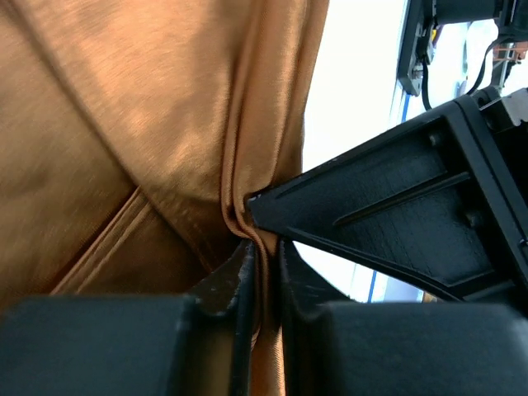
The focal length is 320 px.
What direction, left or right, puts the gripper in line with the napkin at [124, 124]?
left
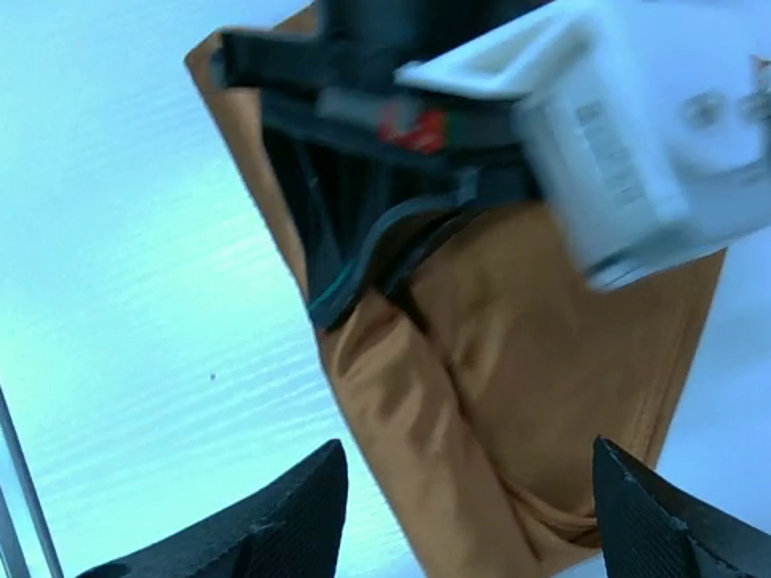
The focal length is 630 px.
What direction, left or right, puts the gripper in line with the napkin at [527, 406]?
right
